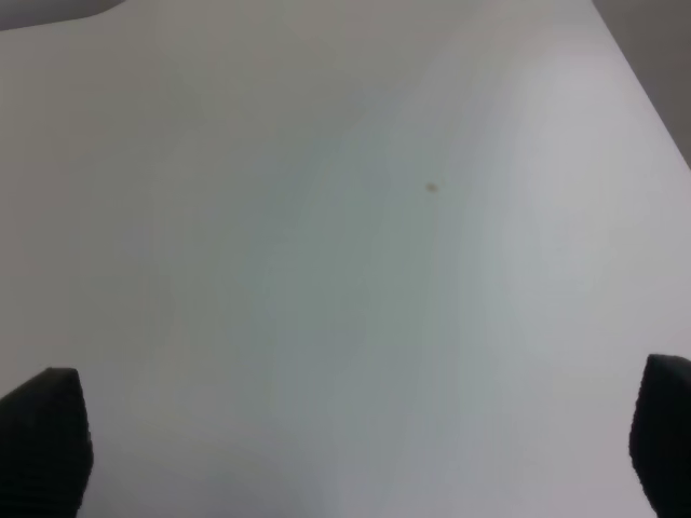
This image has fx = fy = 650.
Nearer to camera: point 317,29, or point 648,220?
point 648,220
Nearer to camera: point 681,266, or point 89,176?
point 681,266
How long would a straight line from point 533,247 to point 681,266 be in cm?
8cm
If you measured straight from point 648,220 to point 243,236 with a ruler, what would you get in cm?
24cm
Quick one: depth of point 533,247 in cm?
38cm
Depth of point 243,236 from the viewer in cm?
40cm
